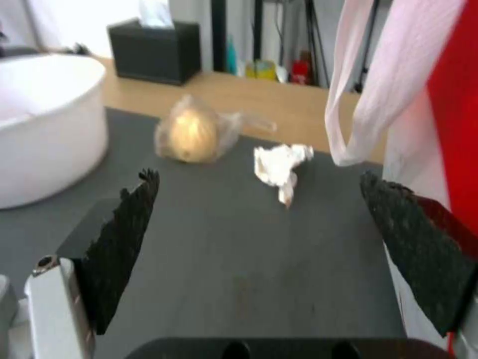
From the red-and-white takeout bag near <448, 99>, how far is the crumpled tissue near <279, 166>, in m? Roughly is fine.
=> ~0.22 metres
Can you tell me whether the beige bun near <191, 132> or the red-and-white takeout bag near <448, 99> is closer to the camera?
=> Closer: the red-and-white takeout bag
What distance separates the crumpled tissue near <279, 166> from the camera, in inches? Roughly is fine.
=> It's roughly 13 inches from the lens.
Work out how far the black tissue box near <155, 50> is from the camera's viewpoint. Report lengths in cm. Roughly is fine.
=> I'd say 59 centimetres.
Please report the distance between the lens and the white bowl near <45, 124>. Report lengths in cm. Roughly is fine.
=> The white bowl near <45, 124> sits about 28 centimetres away.
